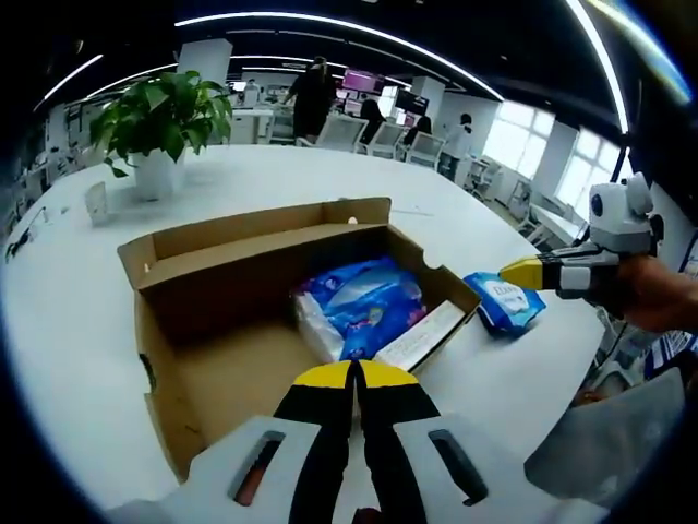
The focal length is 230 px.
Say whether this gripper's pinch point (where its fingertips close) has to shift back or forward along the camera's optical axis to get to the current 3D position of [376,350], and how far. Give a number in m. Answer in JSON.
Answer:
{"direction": "forward", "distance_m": 0.088}

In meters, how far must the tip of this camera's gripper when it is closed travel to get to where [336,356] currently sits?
0.087

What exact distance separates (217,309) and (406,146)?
3.284 meters

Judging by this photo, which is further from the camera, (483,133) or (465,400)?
(483,133)

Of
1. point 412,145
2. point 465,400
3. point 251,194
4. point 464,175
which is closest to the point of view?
point 465,400

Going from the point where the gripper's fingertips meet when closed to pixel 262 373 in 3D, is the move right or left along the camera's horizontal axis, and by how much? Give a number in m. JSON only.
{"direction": "left", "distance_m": 0.089}

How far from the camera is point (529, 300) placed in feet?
1.082

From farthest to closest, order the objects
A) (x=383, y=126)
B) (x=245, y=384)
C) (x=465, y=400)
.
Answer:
(x=383, y=126) > (x=465, y=400) > (x=245, y=384)

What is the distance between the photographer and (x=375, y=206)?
313 millimetres

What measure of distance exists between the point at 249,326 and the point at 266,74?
6842 millimetres

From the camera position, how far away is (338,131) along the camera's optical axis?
188.5 centimetres

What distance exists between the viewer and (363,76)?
2.575 metres

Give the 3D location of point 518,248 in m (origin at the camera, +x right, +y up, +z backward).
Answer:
(0.515, 0.038, -0.608)

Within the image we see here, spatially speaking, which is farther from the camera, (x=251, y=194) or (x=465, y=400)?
(x=251, y=194)

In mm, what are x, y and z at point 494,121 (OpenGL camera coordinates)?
(3449, 3478, -4268)

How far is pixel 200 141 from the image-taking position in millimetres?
354

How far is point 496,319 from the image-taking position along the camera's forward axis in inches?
10.76

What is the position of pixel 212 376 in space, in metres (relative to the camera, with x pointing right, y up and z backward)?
(-0.140, -0.111, -0.169)

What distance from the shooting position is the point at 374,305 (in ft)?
0.731

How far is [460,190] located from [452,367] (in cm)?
93.0

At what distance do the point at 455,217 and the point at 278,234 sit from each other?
0.523 metres

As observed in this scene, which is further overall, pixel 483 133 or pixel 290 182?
pixel 483 133

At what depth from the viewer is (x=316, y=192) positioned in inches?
21.52

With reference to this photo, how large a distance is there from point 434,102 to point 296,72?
13.134 feet

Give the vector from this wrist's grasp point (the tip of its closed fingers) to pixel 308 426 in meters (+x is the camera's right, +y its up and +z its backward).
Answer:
(-0.012, 0.001, 0.070)

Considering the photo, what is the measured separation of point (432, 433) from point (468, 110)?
7.065 meters

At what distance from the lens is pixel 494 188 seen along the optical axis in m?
4.097
